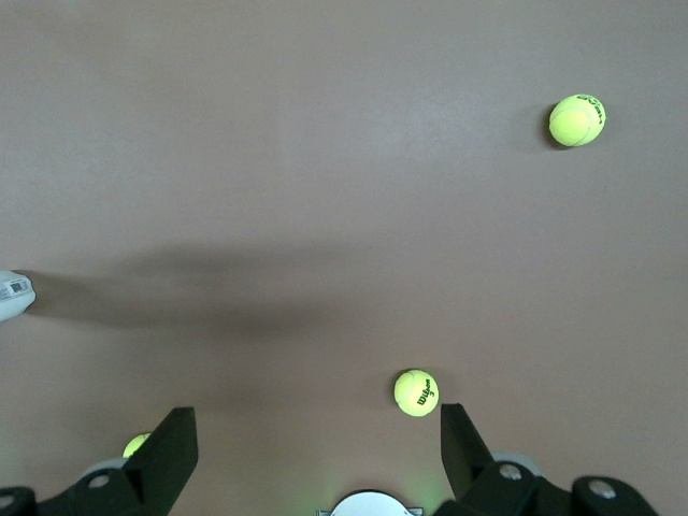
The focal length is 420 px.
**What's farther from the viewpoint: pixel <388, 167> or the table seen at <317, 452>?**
The table seen at <317, 452>

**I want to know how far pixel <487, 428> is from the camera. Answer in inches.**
~27.2 in

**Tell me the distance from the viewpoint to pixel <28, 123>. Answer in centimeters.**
~61.7 cm

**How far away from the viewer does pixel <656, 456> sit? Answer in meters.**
~0.688 m

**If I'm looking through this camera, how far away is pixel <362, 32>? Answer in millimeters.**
~574 mm

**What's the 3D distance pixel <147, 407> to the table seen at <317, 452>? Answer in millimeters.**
~301 mm

